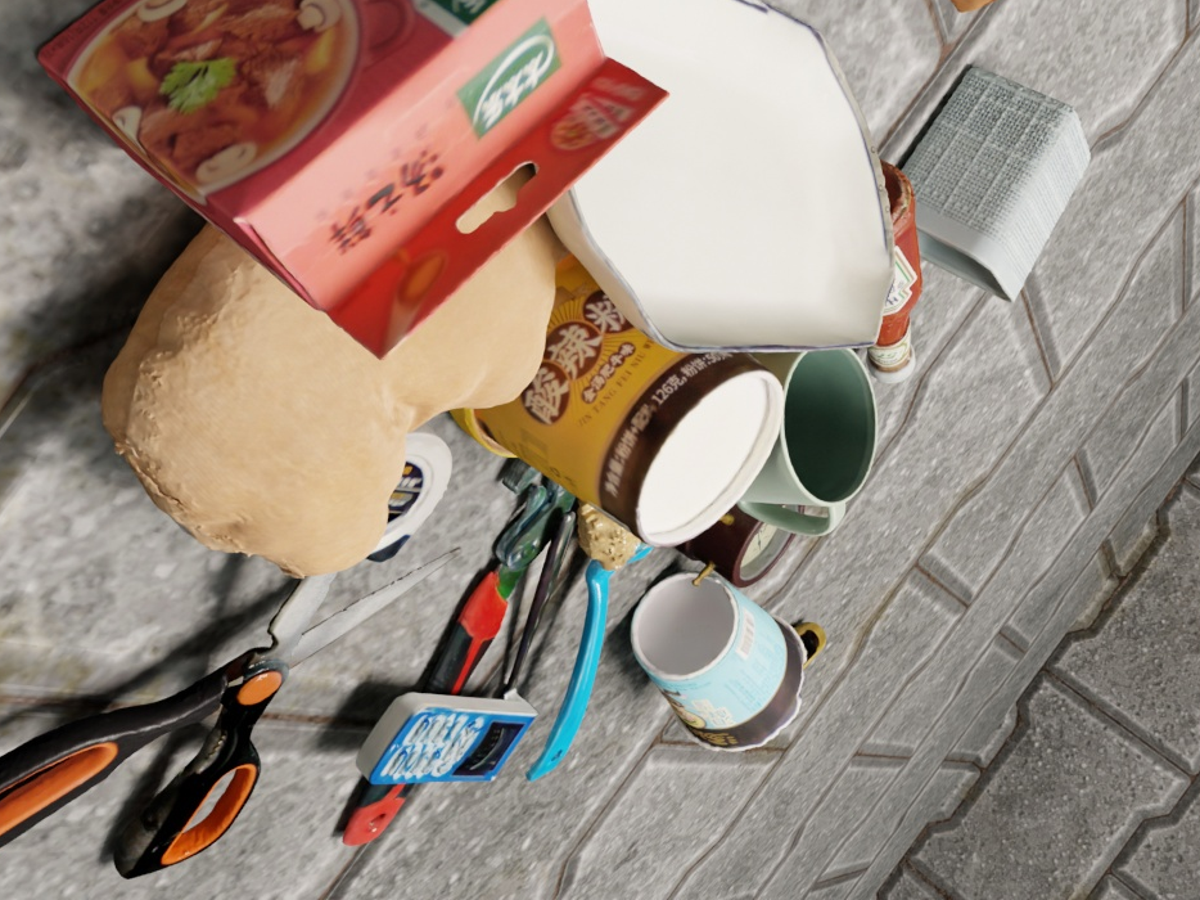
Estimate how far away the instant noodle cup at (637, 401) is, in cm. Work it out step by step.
Opposite edges: (546, 333), (764, 467)
Real span: about 11.6 cm
Span in the image = sqrt((764 - 546)^2 + (467 - 333)^2) = 256 px
Focal length: about 1180 px
Distance = focal length * real span / span in the image = 1180 * 11.6 / 256 = 53.5 cm
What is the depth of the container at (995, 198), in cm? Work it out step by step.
Opposite edges: (1035, 90), (937, 266)
Real span: about 12.9 cm
Span in the image = sqrt((1035 - 937)^2 + (266 - 90)^2) = 201 px
Distance = focal length * real span / span in the image = 1180 * 12.9 / 201 = 75.7 cm
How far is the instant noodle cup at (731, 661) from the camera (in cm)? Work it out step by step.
Opposite edges: (636, 605), (795, 715)
Real span: about 13.6 cm
Span in the image = sqrt((795 - 636)^2 + (715 - 605)^2) = 193 px
Distance = focal length * real span / span in the image = 1180 * 13.6 / 193 = 83.2 cm
